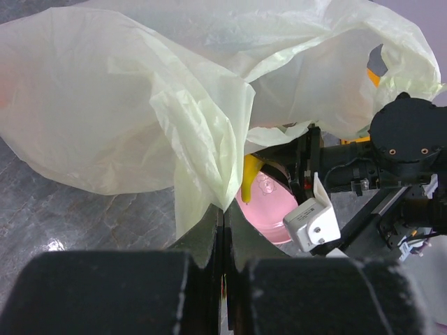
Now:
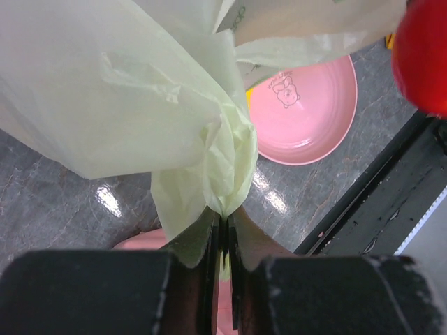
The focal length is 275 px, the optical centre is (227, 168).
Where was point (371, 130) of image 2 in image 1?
hidden
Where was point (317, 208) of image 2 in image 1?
hidden
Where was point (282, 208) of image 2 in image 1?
hidden
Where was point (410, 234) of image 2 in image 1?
hidden
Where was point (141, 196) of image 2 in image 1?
[132, 240]
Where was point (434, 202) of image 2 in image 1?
hidden
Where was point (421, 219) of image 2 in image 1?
hidden
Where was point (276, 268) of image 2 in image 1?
on the gripper
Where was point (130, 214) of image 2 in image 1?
hidden
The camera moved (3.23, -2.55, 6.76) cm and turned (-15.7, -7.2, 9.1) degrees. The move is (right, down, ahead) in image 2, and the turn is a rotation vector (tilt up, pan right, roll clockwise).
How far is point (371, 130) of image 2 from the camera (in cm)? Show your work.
Same point in image 1: hidden, so can't triangulate
Depth ≈ 43.6 cm
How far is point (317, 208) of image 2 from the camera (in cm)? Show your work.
Same point in image 1: hidden, so can't triangulate
Depth ≈ 41.0 cm
